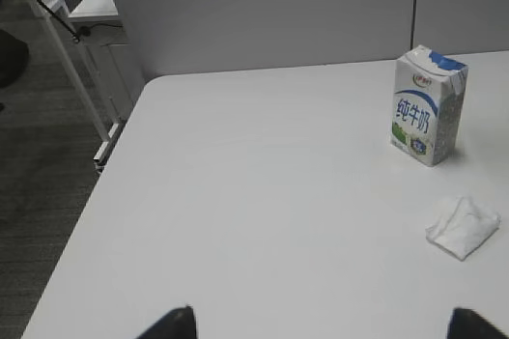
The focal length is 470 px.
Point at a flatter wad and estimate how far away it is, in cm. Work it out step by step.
Location: (462, 225)
Endpoints: (437, 212), (485, 241)
Span in pixels = √((485 − 437)² + (241 − 212)²) = 56 px
Physical span ≈ 5.2 cm
Distance = focal length × physical span / span in pixels = 470 × 5.2 / 56 = 43.6 cm
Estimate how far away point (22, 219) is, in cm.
140.4
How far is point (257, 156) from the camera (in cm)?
54.0
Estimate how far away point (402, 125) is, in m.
0.501
